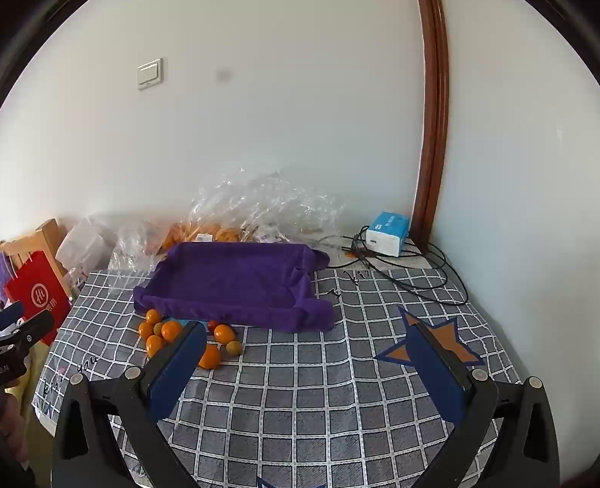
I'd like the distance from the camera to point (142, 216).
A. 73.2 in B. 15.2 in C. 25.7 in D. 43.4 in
C. 25.7 in

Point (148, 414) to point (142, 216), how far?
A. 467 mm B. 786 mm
B. 786 mm

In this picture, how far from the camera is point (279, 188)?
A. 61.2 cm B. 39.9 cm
A. 61.2 cm

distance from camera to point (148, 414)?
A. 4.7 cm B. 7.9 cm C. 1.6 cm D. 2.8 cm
A. 4.7 cm

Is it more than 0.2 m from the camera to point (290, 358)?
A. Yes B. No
A. Yes

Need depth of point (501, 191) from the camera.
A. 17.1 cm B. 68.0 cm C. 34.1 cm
C. 34.1 cm

